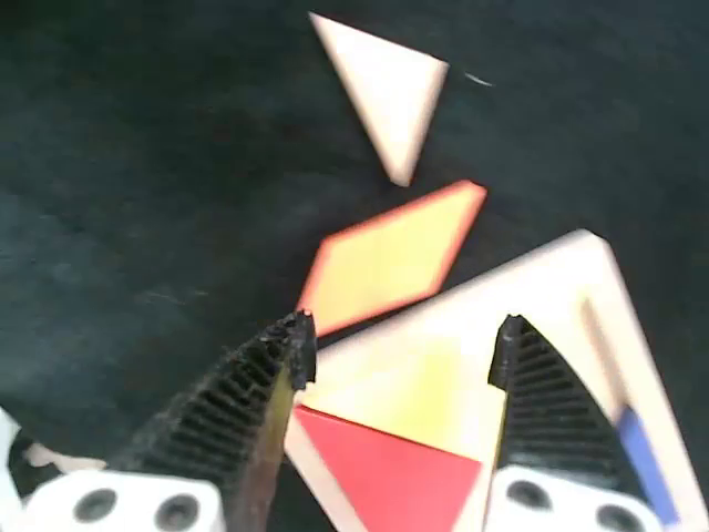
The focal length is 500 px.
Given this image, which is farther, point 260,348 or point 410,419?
point 410,419

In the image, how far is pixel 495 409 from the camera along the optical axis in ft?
0.535

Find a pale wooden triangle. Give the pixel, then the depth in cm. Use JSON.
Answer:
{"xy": [382, 83], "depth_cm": 13.7}

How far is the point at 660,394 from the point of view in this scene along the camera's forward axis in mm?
164

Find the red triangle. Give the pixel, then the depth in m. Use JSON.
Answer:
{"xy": [388, 471], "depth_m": 0.172}

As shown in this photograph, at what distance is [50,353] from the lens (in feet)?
0.532

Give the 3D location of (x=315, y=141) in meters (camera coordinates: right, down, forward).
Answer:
(-0.015, -0.036, 0.142)

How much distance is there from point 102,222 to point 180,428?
0.086 meters

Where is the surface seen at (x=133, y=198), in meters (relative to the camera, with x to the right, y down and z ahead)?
(-0.068, -0.020, 0.146)

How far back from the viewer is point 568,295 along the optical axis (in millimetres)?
152

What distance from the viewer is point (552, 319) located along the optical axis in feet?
0.507

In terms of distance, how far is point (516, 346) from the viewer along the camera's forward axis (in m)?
0.114

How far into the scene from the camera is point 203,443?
0.283 feet

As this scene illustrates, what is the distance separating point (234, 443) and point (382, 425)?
8.7 centimetres

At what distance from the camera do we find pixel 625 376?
0.534ft

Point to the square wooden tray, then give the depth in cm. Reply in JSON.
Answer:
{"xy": [487, 286], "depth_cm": 15.4}

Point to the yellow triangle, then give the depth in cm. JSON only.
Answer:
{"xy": [404, 394], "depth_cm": 16.3}

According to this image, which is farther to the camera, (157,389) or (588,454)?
(157,389)

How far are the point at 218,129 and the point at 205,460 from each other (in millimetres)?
92
